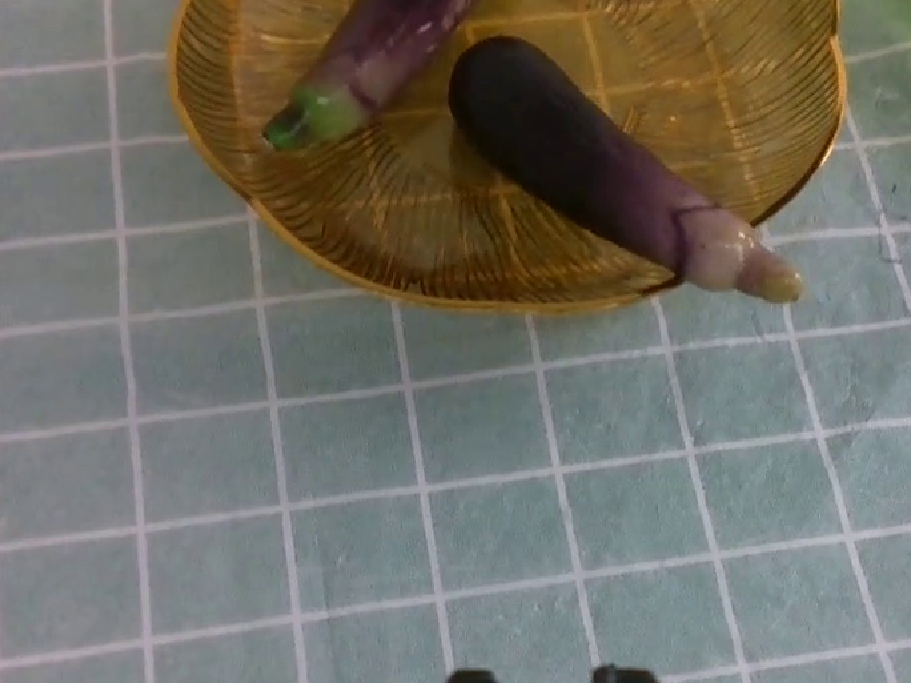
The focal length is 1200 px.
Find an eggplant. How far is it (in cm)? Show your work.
Location: (526, 115)
Opposite edges: (586, 229), (651, 152)
Size in pixels = √((651 − 586)² + (229 − 152)²) = 101 px
Actual size ≈ 3.4 cm
Depth = focal length × actual size / size in pixels = 1200 × 3.4 / 101 = 40.4 cm
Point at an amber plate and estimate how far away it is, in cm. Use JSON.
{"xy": [698, 41], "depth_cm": 49.0}
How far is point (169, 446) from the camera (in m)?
0.42
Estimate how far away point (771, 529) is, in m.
0.41
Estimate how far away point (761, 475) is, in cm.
42.2
